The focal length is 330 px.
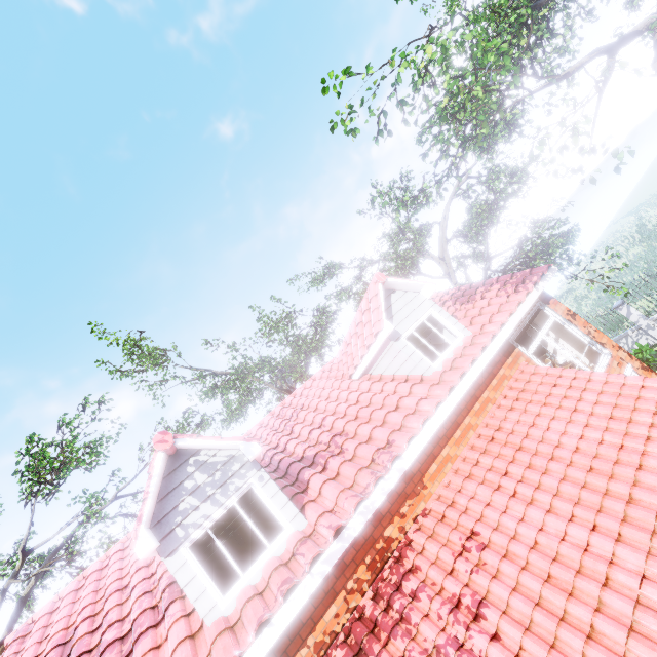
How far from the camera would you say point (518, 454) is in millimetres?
6270

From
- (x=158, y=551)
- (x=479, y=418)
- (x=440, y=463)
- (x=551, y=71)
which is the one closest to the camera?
(x=158, y=551)

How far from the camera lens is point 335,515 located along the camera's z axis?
5465 mm

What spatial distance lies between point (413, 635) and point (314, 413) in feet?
17.2

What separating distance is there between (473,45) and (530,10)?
5.75 metres

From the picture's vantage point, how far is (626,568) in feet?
14.1

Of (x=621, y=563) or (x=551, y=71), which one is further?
(x=551, y=71)

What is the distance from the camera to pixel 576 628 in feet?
13.1

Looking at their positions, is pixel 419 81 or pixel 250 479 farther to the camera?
pixel 250 479

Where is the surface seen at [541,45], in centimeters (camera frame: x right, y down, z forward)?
(725, -963, 1118)

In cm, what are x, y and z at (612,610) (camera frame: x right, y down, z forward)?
(347, 345, 402)

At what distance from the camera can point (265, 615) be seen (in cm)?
441

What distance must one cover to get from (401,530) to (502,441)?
2720 mm

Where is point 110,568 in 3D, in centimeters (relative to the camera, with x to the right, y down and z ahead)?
(-514, 565, 774)

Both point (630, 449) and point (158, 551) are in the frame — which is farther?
point (630, 449)

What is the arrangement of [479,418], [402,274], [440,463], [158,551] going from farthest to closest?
[402,274], [479,418], [440,463], [158,551]

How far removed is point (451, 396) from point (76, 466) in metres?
15.3

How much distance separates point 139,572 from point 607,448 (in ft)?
30.8

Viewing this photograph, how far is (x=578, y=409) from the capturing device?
663 cm

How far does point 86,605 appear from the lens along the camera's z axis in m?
6.80

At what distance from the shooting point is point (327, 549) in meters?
4.99

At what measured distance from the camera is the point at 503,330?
8.07 metres

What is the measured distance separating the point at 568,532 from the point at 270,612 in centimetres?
445
